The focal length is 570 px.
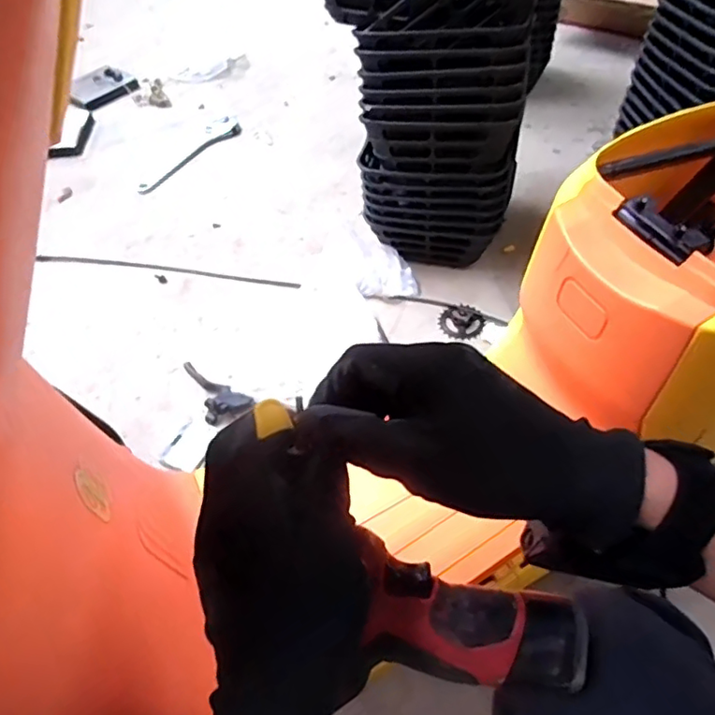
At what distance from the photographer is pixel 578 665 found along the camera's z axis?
30.4 cm

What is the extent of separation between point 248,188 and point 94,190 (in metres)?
0.375

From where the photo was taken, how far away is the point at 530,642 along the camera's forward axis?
12.07 inches

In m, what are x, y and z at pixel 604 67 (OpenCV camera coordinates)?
(0.785, -0.922, 1.814)

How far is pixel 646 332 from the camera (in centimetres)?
48.0

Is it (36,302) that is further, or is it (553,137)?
(553,137)

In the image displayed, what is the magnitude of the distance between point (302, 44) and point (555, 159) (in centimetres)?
94.6

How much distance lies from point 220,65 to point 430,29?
3.740 feet

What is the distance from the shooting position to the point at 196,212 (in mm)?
1327

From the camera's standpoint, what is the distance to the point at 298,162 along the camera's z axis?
145.9cm

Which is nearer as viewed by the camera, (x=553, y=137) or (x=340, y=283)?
(x=340, y=283)

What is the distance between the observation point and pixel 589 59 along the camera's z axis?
5.955ft

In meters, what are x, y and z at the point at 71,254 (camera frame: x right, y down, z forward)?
(-0.602, -0.218, 1.200)

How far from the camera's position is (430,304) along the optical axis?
3.681ft

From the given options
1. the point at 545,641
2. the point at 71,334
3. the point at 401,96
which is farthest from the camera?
the point at 71,334

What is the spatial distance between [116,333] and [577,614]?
3.254 ft

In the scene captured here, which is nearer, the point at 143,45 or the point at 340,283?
the point at 340,283

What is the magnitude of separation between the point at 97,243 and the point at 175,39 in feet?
3.634

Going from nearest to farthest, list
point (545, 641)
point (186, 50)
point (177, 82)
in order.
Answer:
point (545, 641), point (177, 82), point (186, 50)

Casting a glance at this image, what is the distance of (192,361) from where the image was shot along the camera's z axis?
3.448ft

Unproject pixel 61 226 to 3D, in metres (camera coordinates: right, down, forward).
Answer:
(-0.661, -0.293, 1.272)

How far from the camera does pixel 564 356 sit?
58.7 centimetres

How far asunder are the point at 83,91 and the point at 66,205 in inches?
21.93
